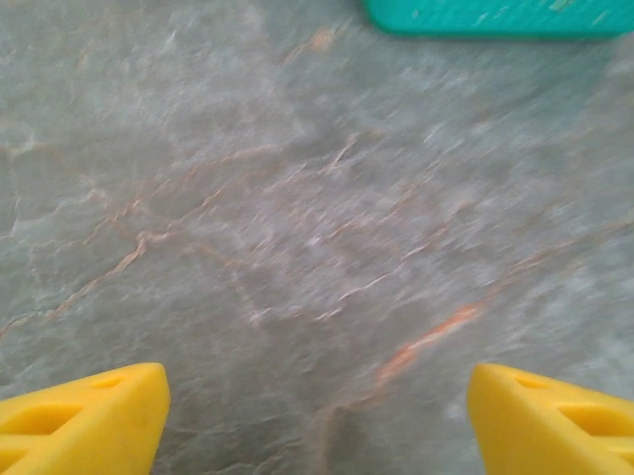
[request] Does reaching the teal basket seen at <549, 19> mean moving the hand left or right?
[reply] Right
[request] What's the remaining forward stroke to the teal basket seen at <549, 19> in cm?
[reply] 20.1 cm
